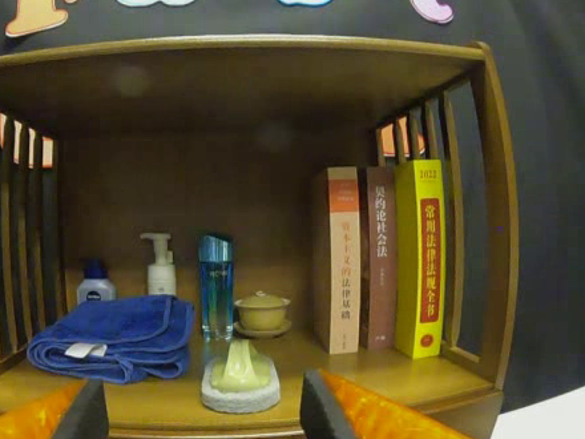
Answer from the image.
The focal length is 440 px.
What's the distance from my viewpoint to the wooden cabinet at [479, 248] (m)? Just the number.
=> 1.031
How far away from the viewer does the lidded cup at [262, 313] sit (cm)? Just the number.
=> 63.9
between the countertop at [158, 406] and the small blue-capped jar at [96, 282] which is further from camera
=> small blue-capped jar
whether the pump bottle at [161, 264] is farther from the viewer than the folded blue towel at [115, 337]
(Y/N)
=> Y
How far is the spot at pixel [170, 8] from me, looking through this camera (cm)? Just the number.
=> 97.7
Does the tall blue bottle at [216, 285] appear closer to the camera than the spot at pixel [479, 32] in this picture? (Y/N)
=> Y
